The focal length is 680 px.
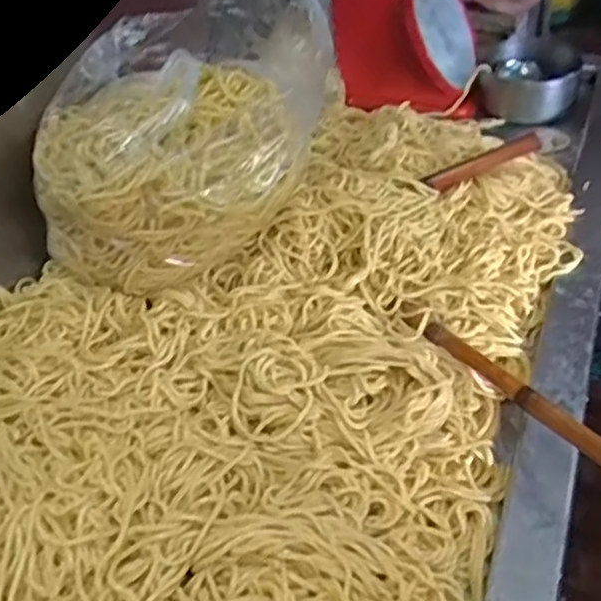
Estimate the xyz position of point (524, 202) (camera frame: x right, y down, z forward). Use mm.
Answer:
(285, -125, 848)

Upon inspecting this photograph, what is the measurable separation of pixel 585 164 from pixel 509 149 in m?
0.21

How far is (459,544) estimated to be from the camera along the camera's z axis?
568mm

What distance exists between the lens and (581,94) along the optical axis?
1116mm

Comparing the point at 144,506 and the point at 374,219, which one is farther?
the point at 374,219

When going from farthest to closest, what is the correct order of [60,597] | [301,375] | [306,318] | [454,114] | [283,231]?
[454,114] > [283,231] > [306,318] > [301,375] > [60,597]

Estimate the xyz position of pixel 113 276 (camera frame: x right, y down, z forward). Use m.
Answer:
(-0.196, -0.026, 0.730)

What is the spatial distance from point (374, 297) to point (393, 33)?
537 millimetres

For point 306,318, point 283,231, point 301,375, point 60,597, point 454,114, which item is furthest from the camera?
point 454,114

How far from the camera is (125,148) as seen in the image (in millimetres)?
674

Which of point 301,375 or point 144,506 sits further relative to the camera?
point 301,375

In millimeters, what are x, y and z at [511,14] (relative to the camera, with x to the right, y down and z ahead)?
(438, -595, 1382)

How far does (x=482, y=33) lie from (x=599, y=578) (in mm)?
1131

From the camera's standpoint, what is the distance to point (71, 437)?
60.5 centimetres

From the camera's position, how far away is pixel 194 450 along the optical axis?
59.4cm

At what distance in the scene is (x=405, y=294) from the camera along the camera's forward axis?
0.73 m

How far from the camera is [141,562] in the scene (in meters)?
0.53

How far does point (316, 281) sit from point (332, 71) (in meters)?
0.56

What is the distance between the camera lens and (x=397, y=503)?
0.58 metres

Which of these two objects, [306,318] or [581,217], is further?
[581,217]

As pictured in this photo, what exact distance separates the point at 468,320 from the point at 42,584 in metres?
0.46

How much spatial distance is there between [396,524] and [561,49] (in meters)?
0.96

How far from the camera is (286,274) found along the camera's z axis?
2.505 ft
